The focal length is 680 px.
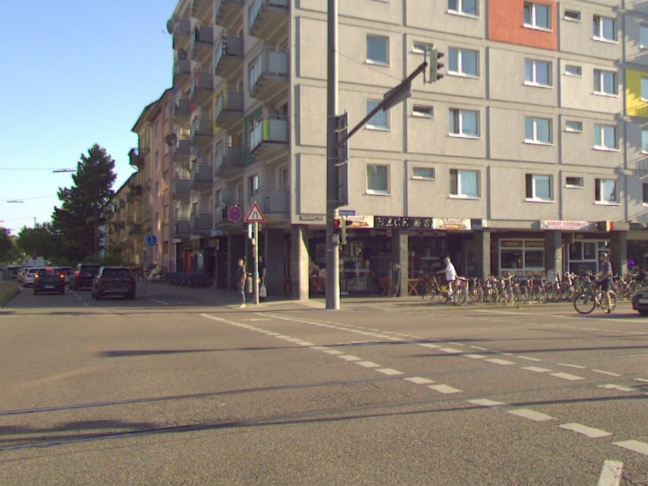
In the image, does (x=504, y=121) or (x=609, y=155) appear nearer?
(x=504, y=121)

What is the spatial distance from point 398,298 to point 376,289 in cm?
310

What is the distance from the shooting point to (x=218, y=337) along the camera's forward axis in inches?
543

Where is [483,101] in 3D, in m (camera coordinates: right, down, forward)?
(7.57, -6.53, 31.69)

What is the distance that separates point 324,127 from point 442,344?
18.1 metres

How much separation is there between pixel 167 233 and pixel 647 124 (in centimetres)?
3703

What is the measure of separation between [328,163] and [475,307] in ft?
28.5

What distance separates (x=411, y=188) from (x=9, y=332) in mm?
18468

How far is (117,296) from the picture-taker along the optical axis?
106 feet

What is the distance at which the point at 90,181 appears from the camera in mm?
80482

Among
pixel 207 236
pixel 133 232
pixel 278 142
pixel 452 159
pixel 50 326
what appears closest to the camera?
pixel 50 326

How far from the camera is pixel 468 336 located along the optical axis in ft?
44.3

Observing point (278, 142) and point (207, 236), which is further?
point (207, 236)

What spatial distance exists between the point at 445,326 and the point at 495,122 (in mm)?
18119

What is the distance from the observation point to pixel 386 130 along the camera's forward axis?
97.6 ft

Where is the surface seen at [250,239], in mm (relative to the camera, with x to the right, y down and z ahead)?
(-3680, -182, 35142)

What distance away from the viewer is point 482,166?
104 feet

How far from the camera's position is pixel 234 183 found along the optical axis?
38561mm

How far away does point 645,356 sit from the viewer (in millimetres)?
9982

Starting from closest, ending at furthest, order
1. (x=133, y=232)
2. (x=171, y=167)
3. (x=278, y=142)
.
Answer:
(x=278, y=142) → (x=171, y=167) → (x=133, y=232)

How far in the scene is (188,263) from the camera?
52641mm

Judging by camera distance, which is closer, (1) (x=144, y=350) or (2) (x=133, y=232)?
(1) (x=144, y=350)

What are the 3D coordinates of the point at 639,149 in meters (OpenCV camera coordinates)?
(16.93, -4.88, 35.21)
